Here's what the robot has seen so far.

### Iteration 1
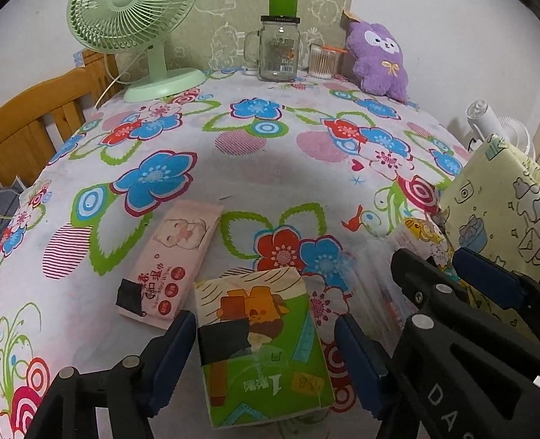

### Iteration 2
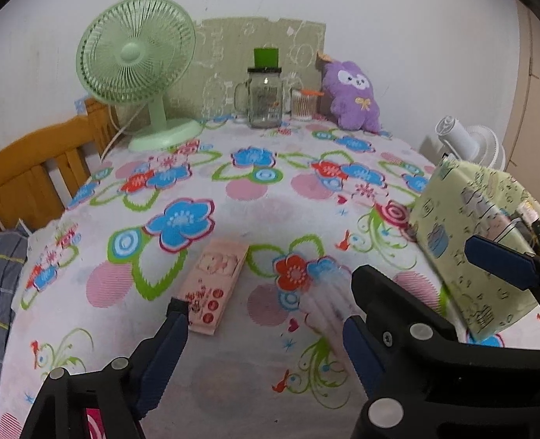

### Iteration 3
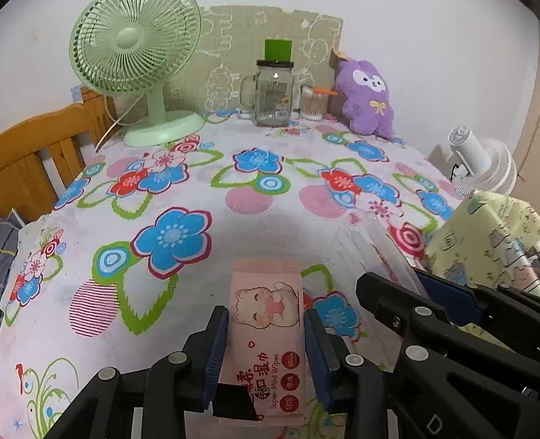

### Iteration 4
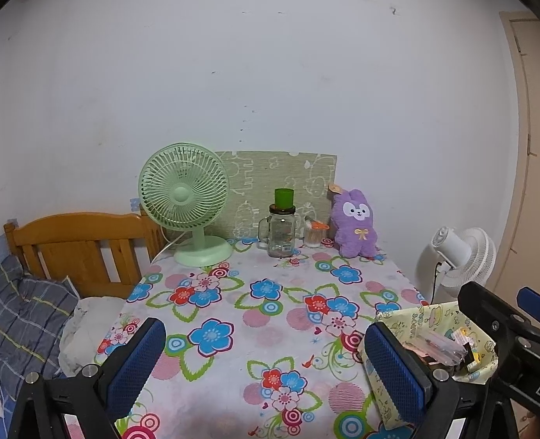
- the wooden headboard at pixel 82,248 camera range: 28.4 inches
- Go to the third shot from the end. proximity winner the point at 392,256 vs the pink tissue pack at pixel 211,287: The pink tissue pack at pixel 211,287
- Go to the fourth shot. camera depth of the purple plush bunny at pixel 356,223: 26.8 inches
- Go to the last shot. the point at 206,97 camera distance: 25.5 inches
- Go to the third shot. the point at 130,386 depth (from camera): 2.2 inches
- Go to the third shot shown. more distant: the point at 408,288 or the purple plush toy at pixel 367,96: The purple plush toy at pixel 367,96
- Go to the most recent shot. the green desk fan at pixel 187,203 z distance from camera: 20.3 inches
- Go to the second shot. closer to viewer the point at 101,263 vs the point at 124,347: The point at 124,347
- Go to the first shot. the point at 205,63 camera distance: 18.9 inches
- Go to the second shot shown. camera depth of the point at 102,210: 11.0 inches
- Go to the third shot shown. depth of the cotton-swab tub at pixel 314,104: 19.9 inches
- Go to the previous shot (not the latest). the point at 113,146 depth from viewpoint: 16.0 inches
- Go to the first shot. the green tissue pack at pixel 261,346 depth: 3.6 inches
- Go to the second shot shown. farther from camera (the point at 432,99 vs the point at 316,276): The point at 432,99
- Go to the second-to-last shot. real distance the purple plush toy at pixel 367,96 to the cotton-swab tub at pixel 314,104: 4.9 inches
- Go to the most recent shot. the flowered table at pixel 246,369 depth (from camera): 12.5 inches
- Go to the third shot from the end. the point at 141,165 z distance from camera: 15.0 inches
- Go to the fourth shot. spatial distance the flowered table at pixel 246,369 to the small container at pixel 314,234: 18.9 inches
